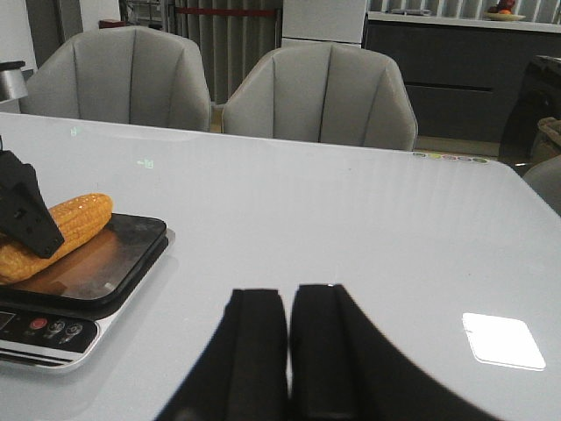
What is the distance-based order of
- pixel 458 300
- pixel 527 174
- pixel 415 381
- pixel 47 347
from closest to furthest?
pixel 415 381
pixel 47 347
pixel 458 300
pixel 527 174

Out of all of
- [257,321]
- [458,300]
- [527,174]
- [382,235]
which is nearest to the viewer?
[257,321]

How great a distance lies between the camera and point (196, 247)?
0.491m

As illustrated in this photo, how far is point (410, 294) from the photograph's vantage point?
43.8 cm

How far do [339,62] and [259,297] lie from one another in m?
1.095

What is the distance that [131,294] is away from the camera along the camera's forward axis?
37.5cm

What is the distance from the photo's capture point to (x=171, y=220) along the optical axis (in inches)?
21.51

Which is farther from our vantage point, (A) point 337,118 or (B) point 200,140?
(A) point 337,118

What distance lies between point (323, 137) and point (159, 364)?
90.1 cm

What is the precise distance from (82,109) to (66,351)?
1005 mm

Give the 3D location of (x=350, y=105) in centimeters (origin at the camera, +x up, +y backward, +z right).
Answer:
(24.3, -111.0, 18.6)

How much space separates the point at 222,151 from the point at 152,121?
469 millimetres

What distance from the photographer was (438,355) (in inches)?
14.34

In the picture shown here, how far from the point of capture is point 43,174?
0.658m

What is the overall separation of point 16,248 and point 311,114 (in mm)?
902

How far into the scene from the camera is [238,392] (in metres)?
0.074

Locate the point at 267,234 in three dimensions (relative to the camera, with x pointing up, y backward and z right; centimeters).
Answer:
(-4.2, -52.9, -1.2)

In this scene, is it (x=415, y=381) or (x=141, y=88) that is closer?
(x=415, y=381)

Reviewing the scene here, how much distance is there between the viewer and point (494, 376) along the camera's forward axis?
1.136 ft

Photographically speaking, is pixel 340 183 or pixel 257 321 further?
pixel 340 183

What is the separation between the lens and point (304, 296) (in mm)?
109

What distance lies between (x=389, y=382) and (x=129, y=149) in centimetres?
77.6

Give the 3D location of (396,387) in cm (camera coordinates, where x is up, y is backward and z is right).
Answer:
(-3.0, -7.1, 1.9)
